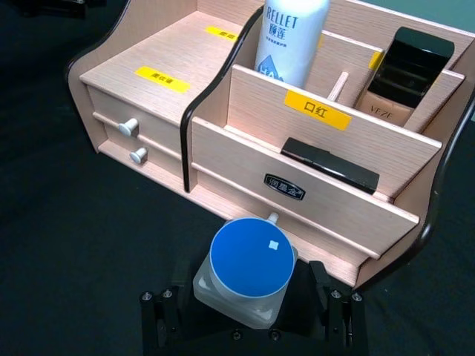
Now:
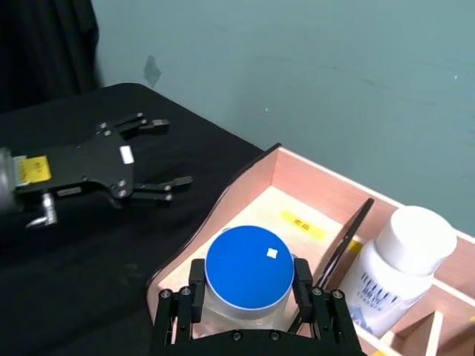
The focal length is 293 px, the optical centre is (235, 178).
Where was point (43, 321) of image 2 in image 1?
out of view
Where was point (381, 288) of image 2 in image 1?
[282, 13]
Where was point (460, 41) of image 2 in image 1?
out of view
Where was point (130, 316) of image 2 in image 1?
[67, 142]
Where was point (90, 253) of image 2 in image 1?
[16, 100]
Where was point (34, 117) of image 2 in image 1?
out of view
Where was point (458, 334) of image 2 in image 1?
[360, 89]
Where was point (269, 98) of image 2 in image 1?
out of view
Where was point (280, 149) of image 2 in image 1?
out of view
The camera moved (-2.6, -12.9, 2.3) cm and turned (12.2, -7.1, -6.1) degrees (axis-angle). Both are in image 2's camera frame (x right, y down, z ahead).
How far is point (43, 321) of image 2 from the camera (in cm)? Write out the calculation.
Same point in image 1: out of view, so can't triangulate
Depth by eye: about 28.7 cm
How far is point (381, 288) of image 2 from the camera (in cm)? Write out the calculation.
Same point in image 1: (282, 13)
Lens distortion: small
Corrected for the turn = (282, 13) rotated by (-12.2, 7.1, 6.1) degrees = (328, 91)
Shift in y = 91 - 288 = -197 px
Pixels from centre = 91 - 178 = -87 px
Depth = (focal length * move down - pixels from centre * move ahead) / shift = (293 * (-12.9) - (-87) * 2.3) / (-197) = (-3779.7 - (-200.1)) / (-197) = -3579.6 / (-197) = 18.2 cm
